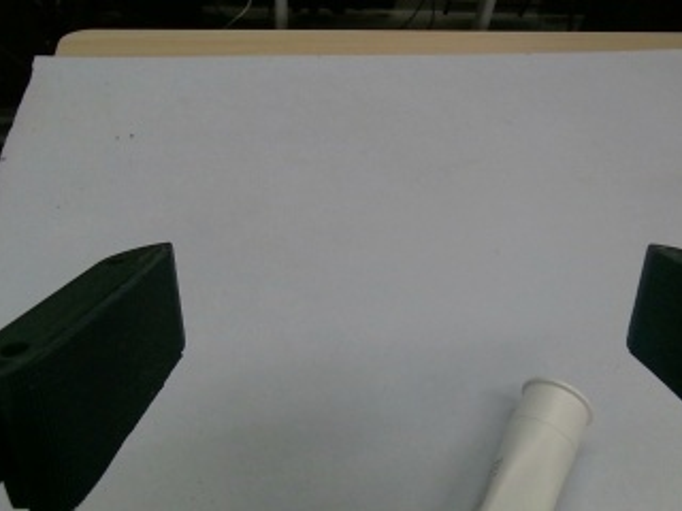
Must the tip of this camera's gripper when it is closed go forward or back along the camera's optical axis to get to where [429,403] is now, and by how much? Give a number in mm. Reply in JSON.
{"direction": "forward", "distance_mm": 73}

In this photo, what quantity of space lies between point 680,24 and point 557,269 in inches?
47.24

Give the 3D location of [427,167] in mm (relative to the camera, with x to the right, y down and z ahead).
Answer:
(55, -55, 288)

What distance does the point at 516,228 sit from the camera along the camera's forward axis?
0.256 metres

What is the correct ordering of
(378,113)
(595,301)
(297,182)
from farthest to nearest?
(378,113)
(297,182)
(595,301)

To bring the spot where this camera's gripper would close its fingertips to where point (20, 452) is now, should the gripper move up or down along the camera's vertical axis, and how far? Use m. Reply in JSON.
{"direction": "down", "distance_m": 0.021}

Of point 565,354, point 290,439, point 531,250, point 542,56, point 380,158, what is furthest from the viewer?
point 542,56

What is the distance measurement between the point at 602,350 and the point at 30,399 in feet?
0.716

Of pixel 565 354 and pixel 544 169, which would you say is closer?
pixel 565 354

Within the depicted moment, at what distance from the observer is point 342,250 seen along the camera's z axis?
236mm

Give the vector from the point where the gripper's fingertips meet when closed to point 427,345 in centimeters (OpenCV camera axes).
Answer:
(2.0, 3.8, 9.1)

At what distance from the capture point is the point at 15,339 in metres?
0.060

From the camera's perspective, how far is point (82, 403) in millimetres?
63

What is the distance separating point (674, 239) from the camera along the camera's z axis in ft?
0.857

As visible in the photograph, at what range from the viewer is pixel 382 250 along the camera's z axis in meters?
0.238

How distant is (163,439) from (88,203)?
135mm

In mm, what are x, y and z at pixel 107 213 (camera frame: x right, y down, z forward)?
(-116, -21, 240)

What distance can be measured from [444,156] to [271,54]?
0.650 ft

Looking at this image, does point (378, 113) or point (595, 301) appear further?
point (378, 113)

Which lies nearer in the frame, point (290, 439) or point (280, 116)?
point (290, 439)

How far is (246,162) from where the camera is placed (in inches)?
10.85

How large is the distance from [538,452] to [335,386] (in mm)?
78

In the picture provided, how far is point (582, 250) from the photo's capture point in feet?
0.817

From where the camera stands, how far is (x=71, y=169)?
0.259m

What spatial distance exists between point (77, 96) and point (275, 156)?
0.447 feet

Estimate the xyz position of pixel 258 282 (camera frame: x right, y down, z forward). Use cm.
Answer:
(-3.8, 1.2, 21.8)

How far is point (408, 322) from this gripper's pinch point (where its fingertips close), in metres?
0.103
